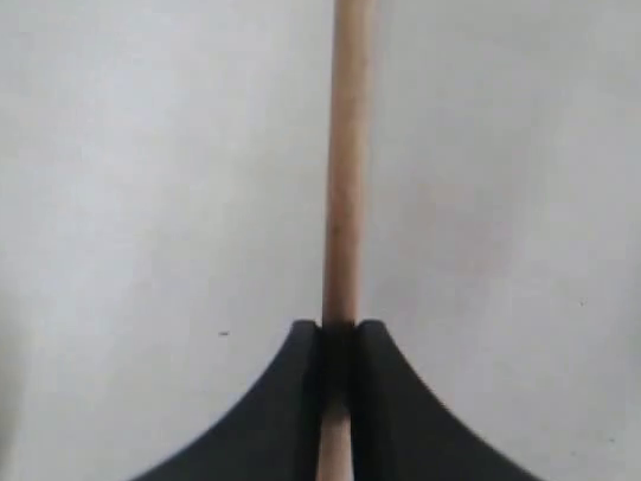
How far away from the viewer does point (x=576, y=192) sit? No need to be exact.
Roughly 19 centimeters.
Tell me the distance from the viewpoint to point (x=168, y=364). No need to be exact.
Around 19 centimeters.
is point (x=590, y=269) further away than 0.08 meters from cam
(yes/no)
Yes.
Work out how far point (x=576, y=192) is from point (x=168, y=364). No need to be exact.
My estimate is 15 centimeters.
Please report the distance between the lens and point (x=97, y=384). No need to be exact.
19 centimeters.
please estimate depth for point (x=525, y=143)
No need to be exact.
Looks like 19 centimeters.
